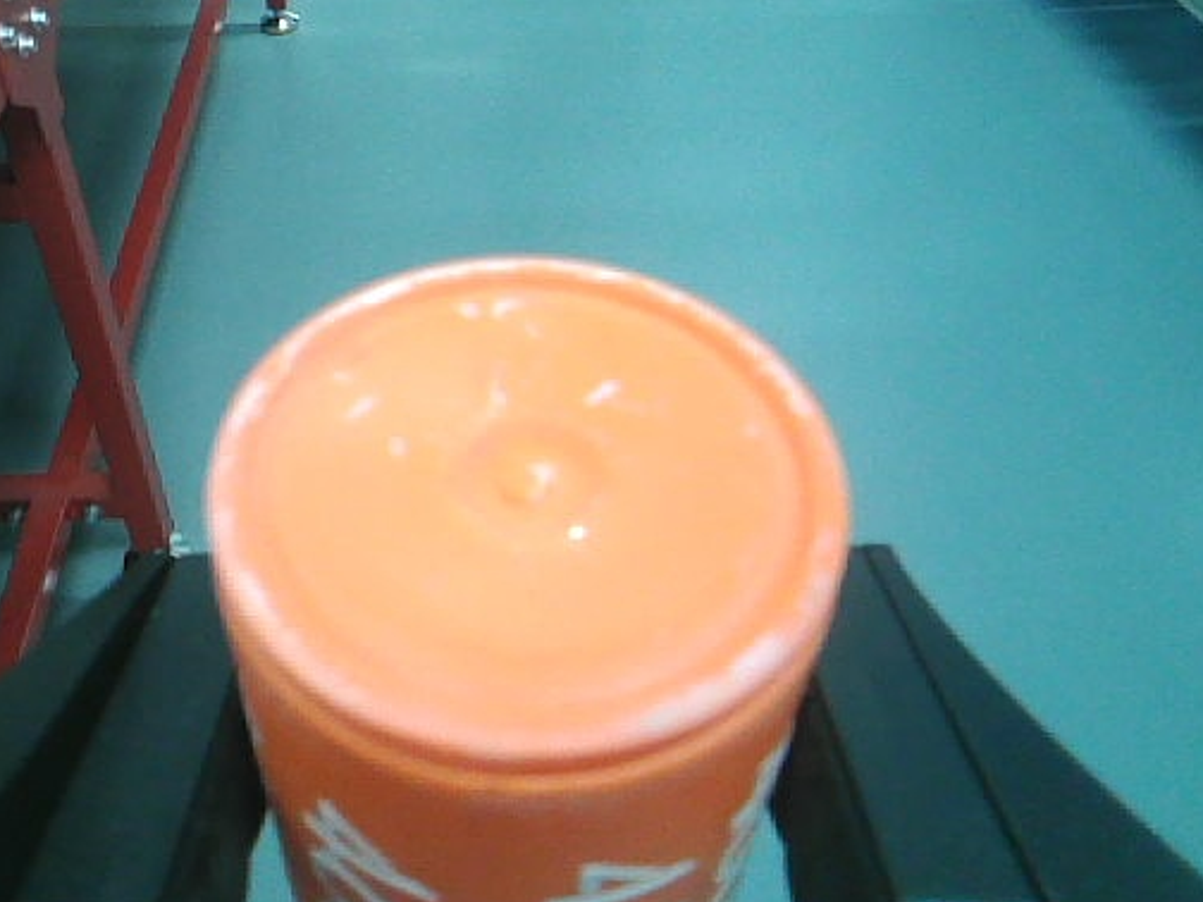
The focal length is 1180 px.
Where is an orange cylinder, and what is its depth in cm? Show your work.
Position in the image: (526, 483)
Opposite edges: (216, 585), (838, 585)
Apparent size = 838 - 216 = 622 px
Real size ≈ 4.6 cm
Distance = focal length × real size / apparent size = 1180 × 4.6 / 622 = 8.7 cm
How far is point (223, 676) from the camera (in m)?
0.101
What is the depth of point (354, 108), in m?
2.142
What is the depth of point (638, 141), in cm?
208.2
